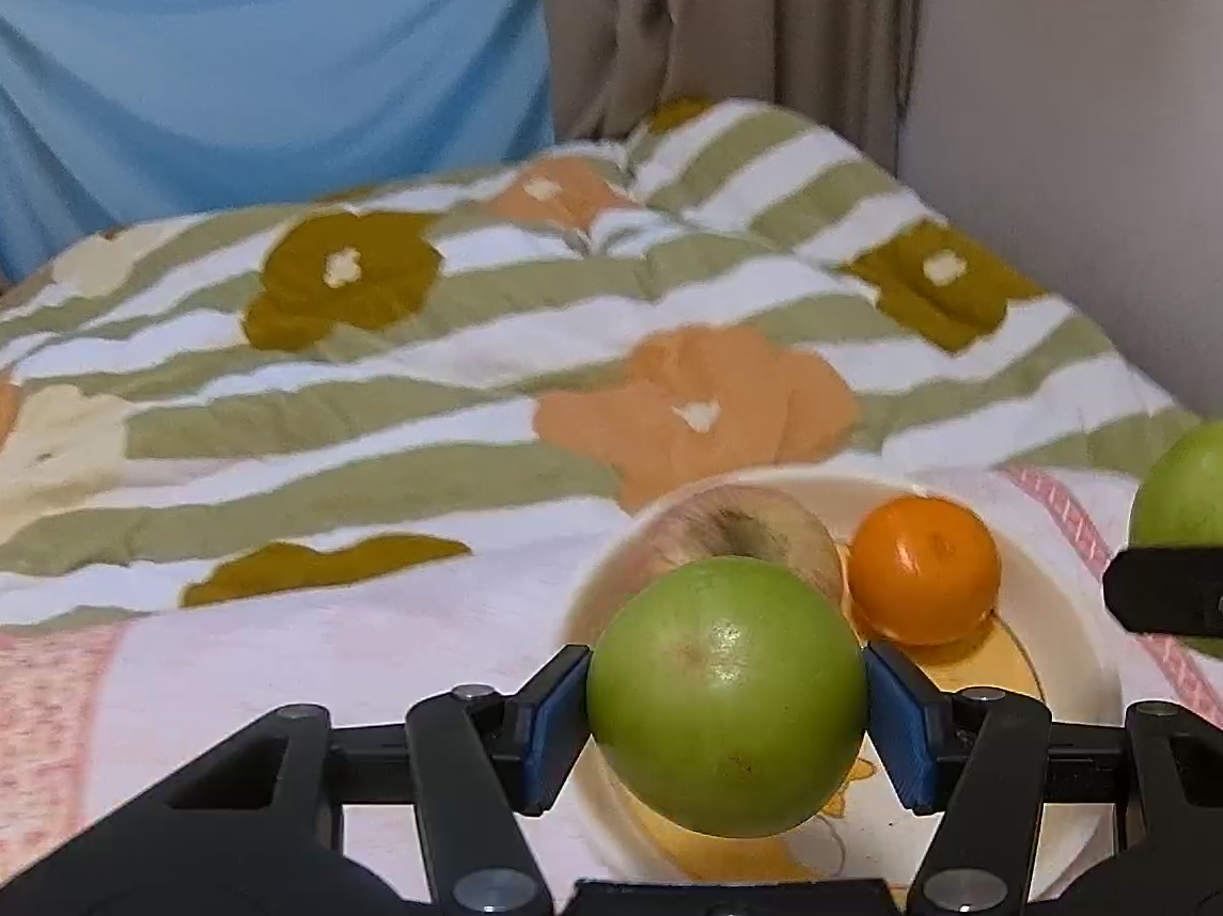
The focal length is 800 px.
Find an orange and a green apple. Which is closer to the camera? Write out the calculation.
Orange: pixel (925, 561), depth ≈ 27.7 cm
Green apple: pixel (730, 700), depth ≈ 12.0 cm
Comparison: 12.0 < 27.7
Closer to the camera: green apple
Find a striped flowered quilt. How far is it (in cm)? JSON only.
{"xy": [344, 388], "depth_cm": 70.1}
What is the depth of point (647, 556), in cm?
25.5
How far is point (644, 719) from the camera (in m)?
0.123
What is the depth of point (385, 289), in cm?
78.3
